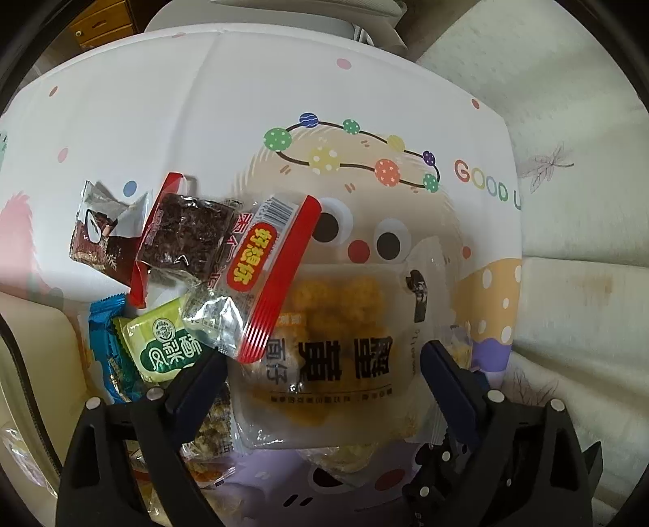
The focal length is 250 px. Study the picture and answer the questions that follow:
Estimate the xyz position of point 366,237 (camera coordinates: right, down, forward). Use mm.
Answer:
(28, -24, 158)

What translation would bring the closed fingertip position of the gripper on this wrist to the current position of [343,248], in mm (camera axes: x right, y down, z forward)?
(13, -51, 23)

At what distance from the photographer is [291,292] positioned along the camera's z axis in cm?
10.3

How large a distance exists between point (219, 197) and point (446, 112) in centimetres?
20.9

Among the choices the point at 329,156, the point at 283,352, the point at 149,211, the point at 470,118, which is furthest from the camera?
the point at 470,118

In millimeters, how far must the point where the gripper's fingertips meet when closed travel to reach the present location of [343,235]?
65

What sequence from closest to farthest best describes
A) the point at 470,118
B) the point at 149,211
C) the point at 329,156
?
1. the point at 149,211
2. the point at 329,156
3. the point at 470,118

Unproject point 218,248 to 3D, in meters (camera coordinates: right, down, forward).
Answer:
(-0.051, -0.013, 0.113)

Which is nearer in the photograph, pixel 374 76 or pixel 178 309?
pixel 178 309

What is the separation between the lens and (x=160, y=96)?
113 mm

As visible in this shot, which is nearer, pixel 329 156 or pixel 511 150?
pixel 329 156

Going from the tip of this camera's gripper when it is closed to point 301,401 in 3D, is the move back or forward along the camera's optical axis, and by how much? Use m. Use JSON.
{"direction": "back", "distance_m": 0.034}

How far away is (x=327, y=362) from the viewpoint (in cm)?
9.9

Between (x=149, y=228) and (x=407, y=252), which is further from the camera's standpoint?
(x=407, y=252)

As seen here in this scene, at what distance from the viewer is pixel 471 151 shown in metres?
0.184

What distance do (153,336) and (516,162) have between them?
14.72 inches

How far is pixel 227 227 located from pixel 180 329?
5.9cm

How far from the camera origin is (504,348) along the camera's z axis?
0.680 ft

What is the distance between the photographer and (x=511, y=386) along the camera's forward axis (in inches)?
7.83

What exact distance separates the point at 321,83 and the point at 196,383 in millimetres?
197

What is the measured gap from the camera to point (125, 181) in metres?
0.114

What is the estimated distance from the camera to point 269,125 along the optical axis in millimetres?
137

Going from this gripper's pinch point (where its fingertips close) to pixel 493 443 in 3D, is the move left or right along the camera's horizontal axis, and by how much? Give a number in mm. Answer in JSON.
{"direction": "right", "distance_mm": 46}

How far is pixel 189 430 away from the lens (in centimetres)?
6.5

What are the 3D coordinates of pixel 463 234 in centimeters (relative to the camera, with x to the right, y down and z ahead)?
(11.4, -3.4, 18.1)

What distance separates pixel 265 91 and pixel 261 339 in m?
0.157

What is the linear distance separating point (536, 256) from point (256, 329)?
0.270 meters
